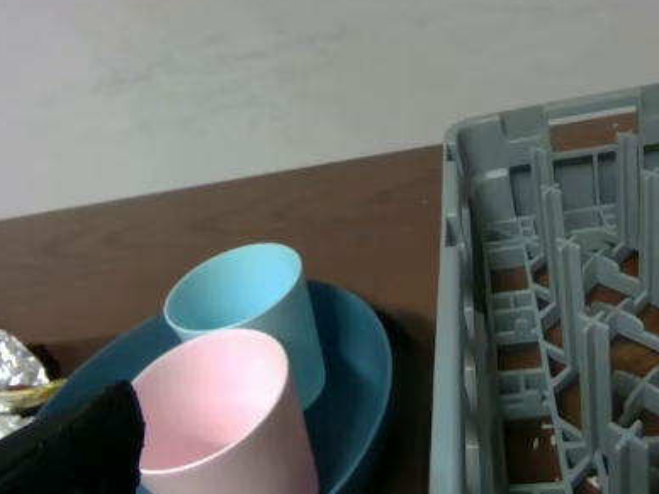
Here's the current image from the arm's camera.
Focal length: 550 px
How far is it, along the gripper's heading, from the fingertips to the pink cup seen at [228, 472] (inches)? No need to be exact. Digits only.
3
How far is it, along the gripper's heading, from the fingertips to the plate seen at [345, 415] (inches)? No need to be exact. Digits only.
6
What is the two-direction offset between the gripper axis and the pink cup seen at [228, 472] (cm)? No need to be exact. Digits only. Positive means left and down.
[6, 9]
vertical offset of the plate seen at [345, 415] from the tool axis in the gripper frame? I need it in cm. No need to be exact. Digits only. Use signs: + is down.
15
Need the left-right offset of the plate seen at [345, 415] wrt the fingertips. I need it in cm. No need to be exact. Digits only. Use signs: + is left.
3
